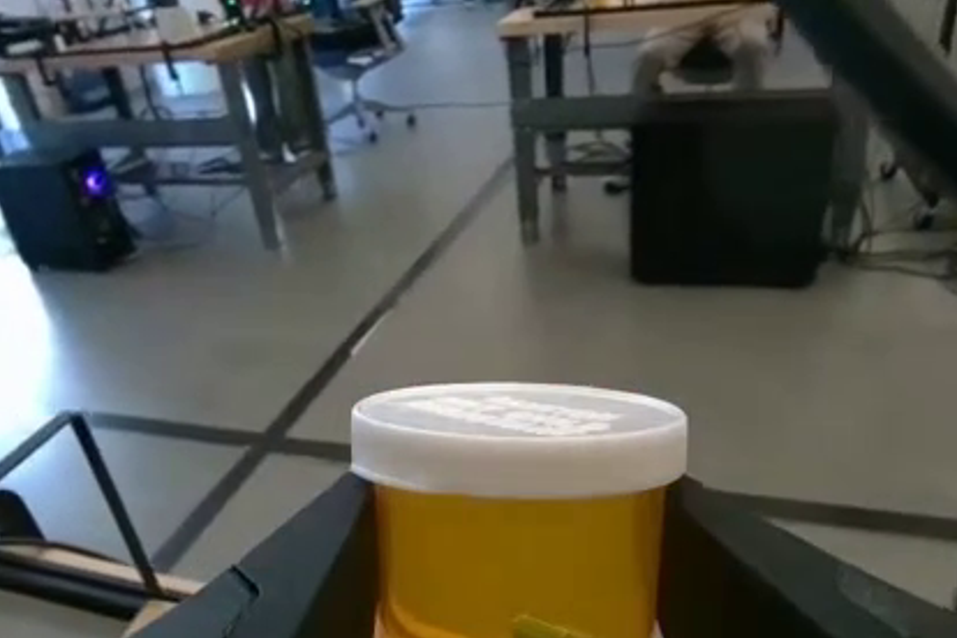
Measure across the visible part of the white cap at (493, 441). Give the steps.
True span ≈ 4.2 cm
Edges: (352, 441), (685, 441)
Span in pixels = 685 − 352 = 333 px
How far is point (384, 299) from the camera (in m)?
2.632
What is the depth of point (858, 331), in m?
2.111
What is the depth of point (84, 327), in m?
2.773
